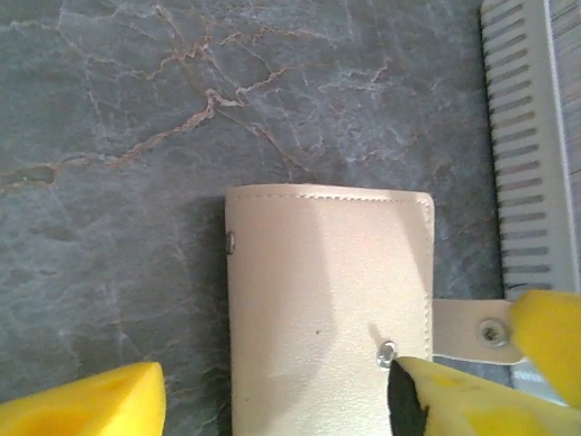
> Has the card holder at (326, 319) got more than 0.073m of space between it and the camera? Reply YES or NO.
YES
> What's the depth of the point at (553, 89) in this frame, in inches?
The camera is 10in from the point at (553, 89).
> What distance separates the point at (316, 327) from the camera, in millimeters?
Close to 122mm.
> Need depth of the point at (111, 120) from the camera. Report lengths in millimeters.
Estimated at 114mm.
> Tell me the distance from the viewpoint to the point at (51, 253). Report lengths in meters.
Somewhere near 0.10m.
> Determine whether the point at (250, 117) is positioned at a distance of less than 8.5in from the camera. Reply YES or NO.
YES
